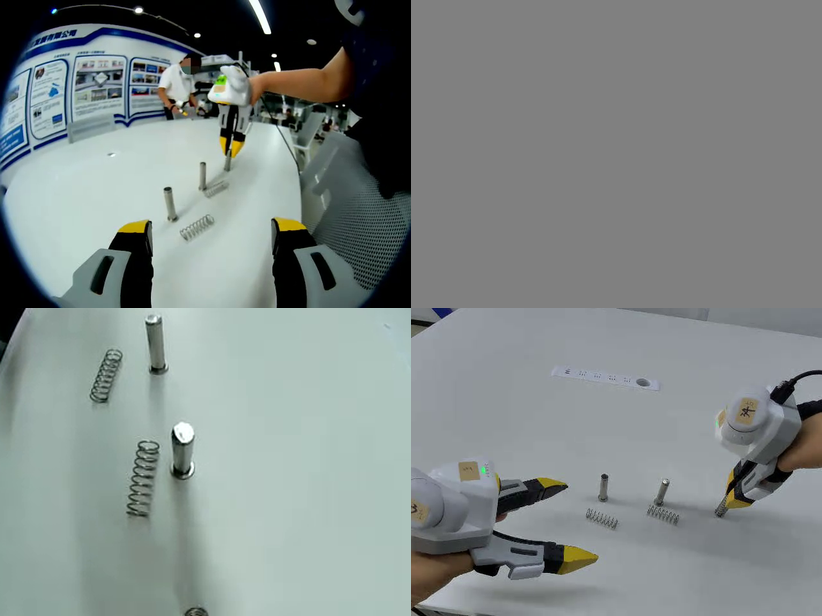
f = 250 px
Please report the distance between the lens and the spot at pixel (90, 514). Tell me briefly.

Around 156mm.

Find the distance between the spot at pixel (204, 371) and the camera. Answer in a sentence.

The spot at pixel (204, 371) sits about 204mm away.

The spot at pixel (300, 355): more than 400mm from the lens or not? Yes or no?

no

